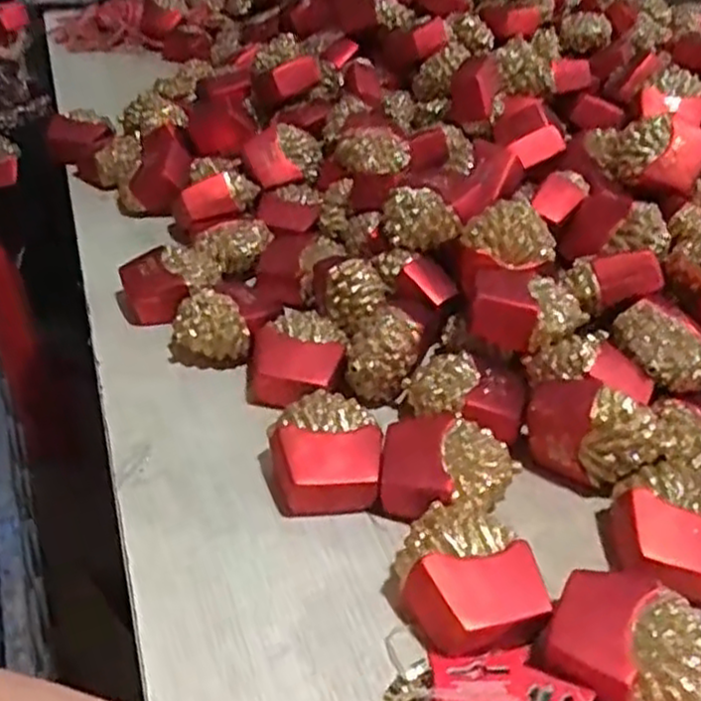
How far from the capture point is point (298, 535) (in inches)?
18.39

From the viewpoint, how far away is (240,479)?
499 millimetres

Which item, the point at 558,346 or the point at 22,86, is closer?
the point at 558,346

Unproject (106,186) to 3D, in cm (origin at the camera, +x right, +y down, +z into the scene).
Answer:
(-27.6, -18.6, 84.2)

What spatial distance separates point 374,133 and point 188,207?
0.198 m

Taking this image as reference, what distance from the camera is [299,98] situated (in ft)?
2.732

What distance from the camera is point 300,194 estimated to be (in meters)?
0.759

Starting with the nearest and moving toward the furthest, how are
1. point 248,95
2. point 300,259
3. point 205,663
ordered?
point 205,663, point 300,259, point 248,95

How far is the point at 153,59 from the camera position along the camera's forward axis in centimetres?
129.4

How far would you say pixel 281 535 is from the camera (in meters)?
0.466

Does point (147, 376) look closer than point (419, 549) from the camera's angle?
No

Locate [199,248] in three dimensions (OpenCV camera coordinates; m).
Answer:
(-0.138, -0.093, 0.677)

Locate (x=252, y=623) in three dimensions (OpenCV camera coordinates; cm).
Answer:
(-5.5, 15.3, 41.7)

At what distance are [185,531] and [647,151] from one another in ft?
1.715

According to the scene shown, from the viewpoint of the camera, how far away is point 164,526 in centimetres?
46.5

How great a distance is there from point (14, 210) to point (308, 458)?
105.7 cm

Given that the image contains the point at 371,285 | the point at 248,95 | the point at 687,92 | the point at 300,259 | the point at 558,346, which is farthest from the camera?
the point at 248,95

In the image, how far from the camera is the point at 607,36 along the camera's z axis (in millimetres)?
950

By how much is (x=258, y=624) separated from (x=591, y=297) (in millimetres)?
335

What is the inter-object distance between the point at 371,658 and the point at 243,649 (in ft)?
0.228

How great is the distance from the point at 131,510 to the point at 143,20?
3.402ft

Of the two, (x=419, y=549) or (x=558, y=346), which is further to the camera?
(x=558, y=346)

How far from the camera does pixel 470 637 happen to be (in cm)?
38.3
